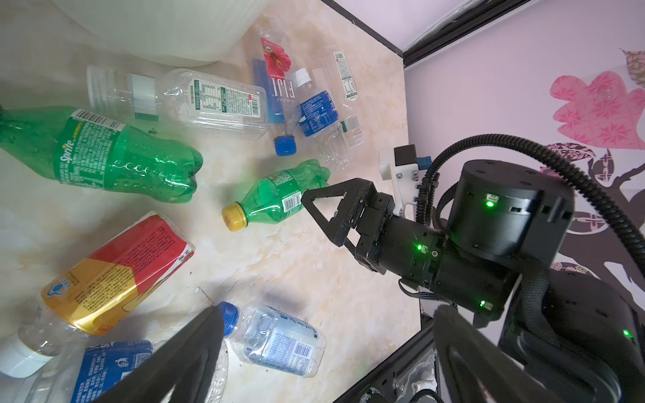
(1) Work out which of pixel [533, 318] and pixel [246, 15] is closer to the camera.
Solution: It's pixel [533, 318].
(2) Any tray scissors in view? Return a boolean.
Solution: False
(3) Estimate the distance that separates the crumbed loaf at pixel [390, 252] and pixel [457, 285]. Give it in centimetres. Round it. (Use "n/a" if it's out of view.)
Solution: n/a
